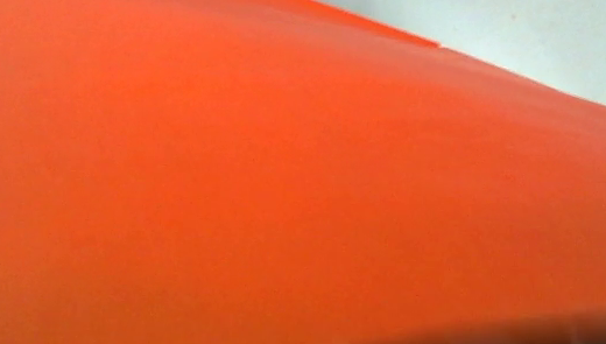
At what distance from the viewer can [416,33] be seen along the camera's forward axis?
354mm

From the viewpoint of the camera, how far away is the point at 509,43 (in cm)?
36.0

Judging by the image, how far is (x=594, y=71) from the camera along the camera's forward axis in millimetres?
364

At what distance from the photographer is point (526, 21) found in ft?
1.190

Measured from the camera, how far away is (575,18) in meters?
0.366

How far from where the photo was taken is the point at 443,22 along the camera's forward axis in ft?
1.171

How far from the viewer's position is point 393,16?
1.161 ft
